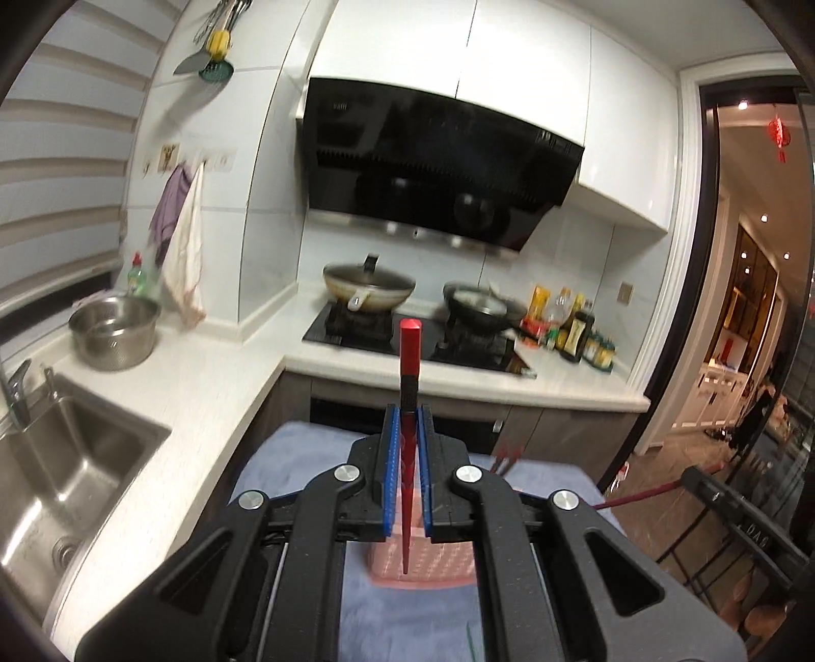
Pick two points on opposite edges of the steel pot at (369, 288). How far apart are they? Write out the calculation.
True size ~ 17.5 cm
Opposite edges: (364, 261), (377, 311)
Size in pixels = sqrt((377 - 364)**2 + (311 - 261)**2) = 52 px
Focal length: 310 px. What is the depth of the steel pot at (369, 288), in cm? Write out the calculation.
Distance from the camera = focal length * true size / size in pixels = 310 * 17.5 / 52 = 104.3 cm
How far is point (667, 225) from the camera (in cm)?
89.8
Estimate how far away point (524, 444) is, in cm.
96.6
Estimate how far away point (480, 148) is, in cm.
84.0
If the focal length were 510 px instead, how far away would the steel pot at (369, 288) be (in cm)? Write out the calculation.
Distance from the camera = focal length * true size / size in pixels = 510 * 17.5 / 52 = 171.6 cm
